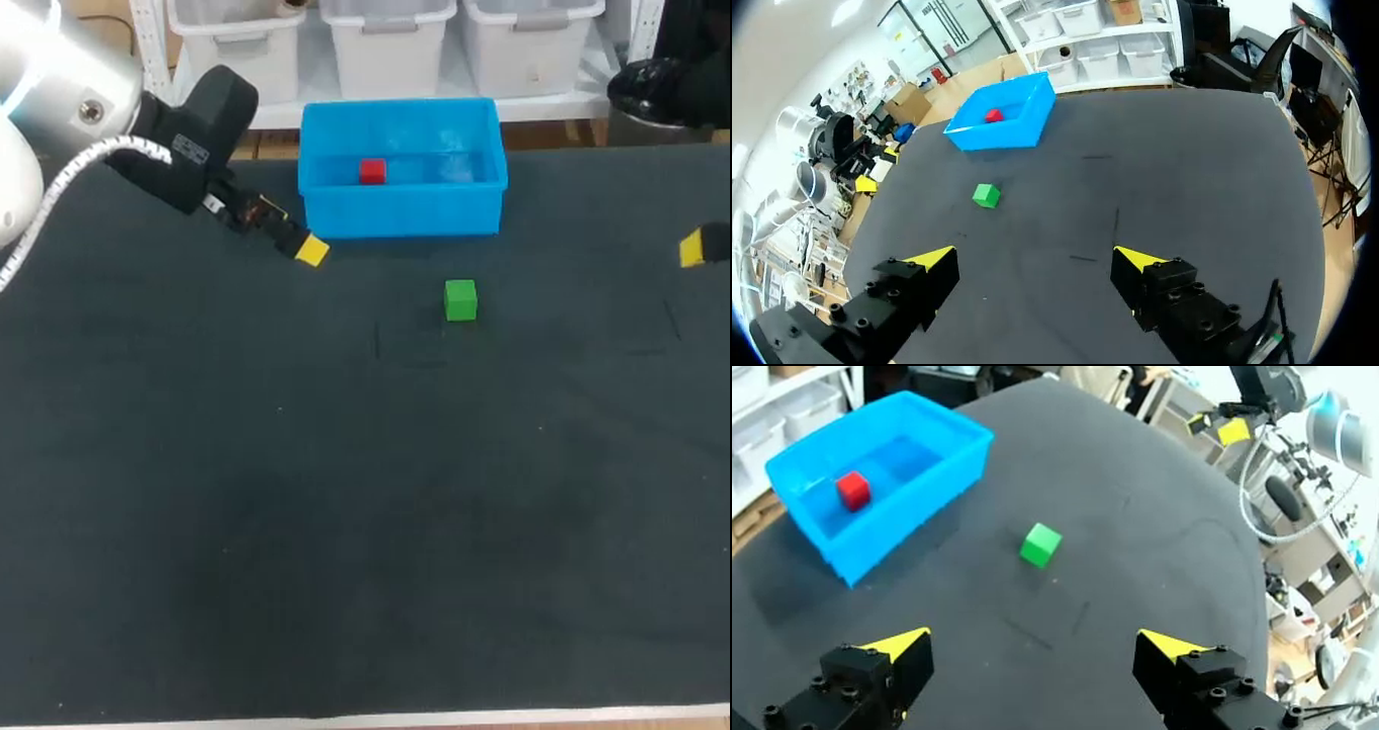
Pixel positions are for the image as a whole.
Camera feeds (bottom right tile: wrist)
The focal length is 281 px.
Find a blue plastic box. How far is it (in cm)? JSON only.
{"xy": [912, 514], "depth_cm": 26.0}
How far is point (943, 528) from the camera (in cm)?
29.5
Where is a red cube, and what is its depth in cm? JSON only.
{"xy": [851, 489], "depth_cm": 25.2}
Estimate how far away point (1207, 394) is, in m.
1.946
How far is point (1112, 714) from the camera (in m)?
0.212
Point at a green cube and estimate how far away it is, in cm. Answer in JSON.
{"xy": [1042, 544], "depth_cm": 28.4}
